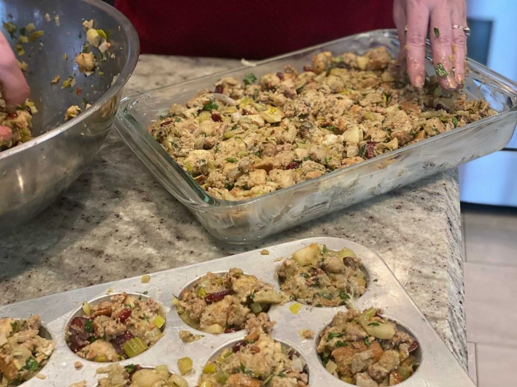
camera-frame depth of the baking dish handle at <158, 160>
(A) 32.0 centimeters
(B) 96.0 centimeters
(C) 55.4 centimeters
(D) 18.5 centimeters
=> (B)
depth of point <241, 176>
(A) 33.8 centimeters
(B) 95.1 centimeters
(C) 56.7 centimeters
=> (B)
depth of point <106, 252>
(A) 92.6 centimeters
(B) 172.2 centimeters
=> (A)
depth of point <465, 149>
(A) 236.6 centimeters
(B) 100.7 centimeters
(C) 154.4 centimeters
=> (B)
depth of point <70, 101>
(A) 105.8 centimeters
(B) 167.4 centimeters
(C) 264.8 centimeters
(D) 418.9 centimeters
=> (A)
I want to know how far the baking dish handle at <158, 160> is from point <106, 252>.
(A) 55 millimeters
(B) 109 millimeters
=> (B)
